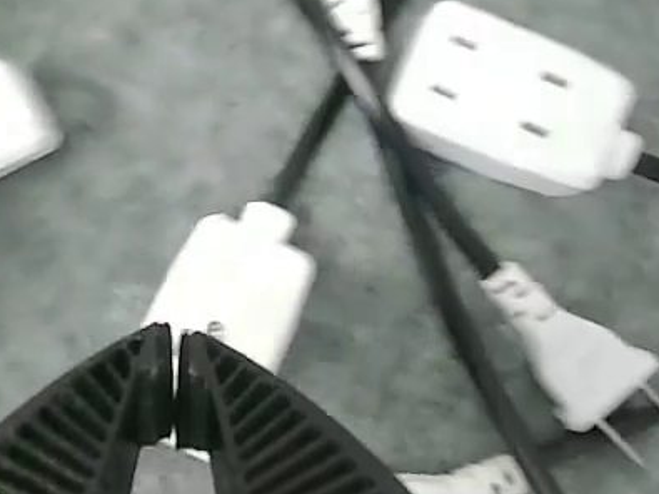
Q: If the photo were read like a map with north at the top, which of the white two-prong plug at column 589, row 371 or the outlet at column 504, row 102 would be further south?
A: The white two-prong plug
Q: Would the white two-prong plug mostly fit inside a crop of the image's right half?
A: Yes
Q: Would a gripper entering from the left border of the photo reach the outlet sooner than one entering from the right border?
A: No
